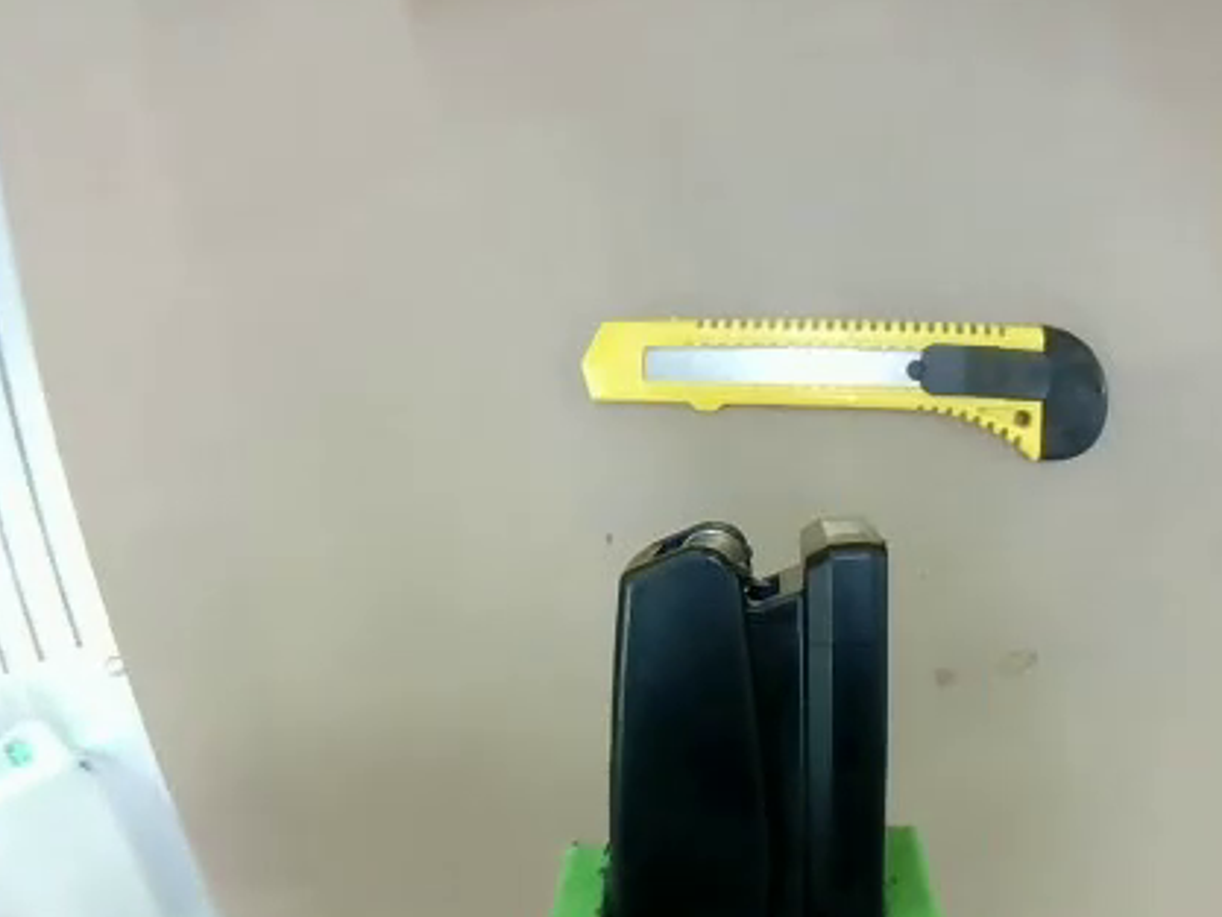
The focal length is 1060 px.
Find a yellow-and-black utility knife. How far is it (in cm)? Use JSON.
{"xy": [1024, 382], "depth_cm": 27.6}
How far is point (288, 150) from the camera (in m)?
0.291
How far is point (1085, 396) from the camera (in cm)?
27.9
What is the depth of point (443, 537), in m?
0.311
